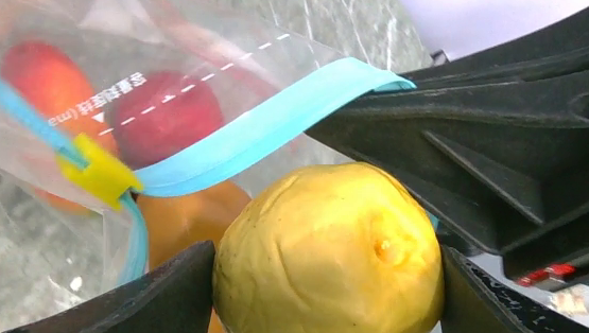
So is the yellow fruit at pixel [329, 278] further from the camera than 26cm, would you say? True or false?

false

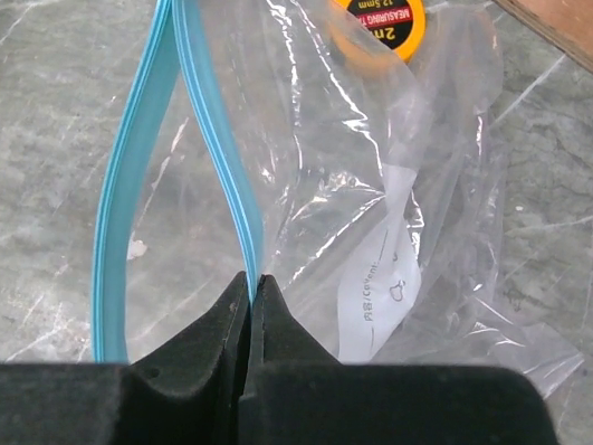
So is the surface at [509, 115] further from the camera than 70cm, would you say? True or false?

false

